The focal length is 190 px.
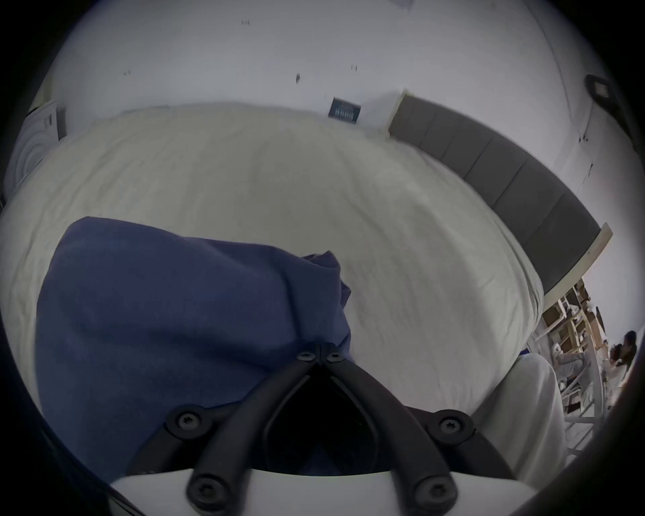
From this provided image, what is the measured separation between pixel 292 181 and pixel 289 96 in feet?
3.028

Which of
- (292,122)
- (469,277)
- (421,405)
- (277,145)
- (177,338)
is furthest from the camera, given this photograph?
(292,122)

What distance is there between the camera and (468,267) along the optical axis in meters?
0.232

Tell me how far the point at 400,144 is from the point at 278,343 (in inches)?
29.70

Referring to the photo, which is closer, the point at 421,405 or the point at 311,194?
the point at 421,405

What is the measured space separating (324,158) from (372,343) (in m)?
0.275

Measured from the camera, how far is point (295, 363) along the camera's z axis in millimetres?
82

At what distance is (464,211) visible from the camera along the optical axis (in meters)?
0.355

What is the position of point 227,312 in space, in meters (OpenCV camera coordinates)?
(-0.056, 0.031, 0.100)

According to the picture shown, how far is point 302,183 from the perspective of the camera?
21.9 centimetres

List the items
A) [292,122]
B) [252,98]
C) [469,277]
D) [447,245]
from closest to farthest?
[469,277]
[447,245]
[292,122]
[252,98]

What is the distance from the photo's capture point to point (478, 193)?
49.2cm

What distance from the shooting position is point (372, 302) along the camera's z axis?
15.3 centimetres

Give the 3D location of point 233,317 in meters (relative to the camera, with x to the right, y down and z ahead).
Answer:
(-0.052, 0.034, 0.101)

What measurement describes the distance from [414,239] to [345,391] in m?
0.206

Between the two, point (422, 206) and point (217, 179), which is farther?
point (422, 206)

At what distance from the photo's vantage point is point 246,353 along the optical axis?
0.326 feet

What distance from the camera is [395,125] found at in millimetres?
873

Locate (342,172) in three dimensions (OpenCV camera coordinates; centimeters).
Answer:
(2.9, -13.1, 26.8)

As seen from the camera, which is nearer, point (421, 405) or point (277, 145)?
point (421, 405)

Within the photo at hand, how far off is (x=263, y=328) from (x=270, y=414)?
0.063 metres

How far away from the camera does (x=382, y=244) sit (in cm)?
19.6

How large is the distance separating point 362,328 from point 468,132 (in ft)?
2.751
